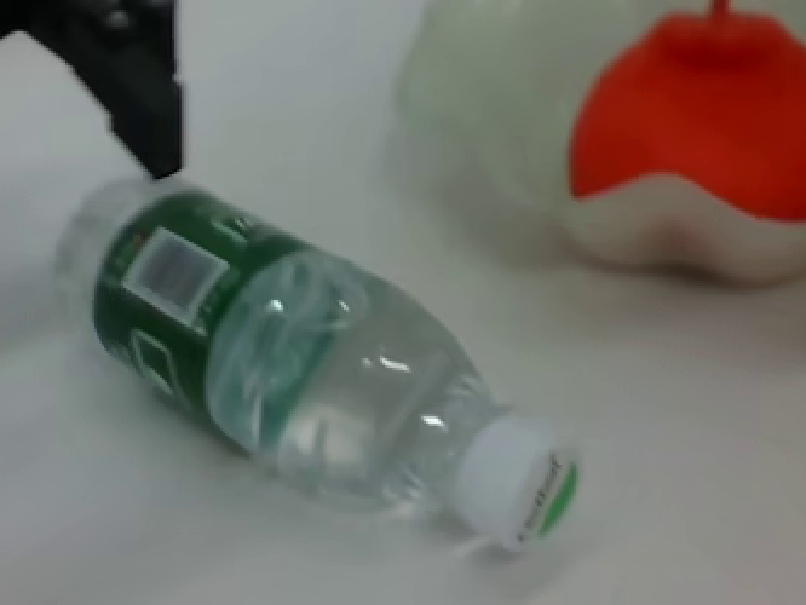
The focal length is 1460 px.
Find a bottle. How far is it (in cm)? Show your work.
Location: (289, 349)
Opposite edges: (255, 457), (378, 280)
Apparent size = √((378 - 255)² + (457 - 280)²) = 216 px
Physical size ≈ 5.9 cm
Depth = focal length × physical size / apparent size = 1460 × 5.9 / 216 = 39.9 cm
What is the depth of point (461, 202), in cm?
52.8
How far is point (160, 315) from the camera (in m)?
0.415
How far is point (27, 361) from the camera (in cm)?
48.4
